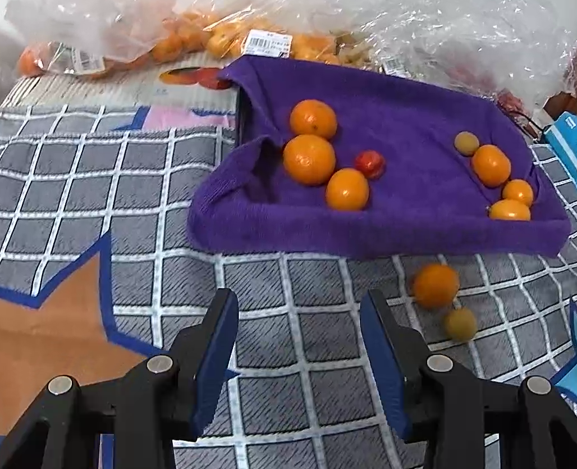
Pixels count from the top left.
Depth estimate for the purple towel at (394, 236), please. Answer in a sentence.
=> It's about 23.2 centimeters away.
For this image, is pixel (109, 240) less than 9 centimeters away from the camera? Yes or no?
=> no
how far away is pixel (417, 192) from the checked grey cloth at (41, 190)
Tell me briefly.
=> Roughly 31.9 centimeters.
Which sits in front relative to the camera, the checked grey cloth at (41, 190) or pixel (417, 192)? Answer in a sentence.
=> The nearer one is the checked grey cloth at (41, 190).
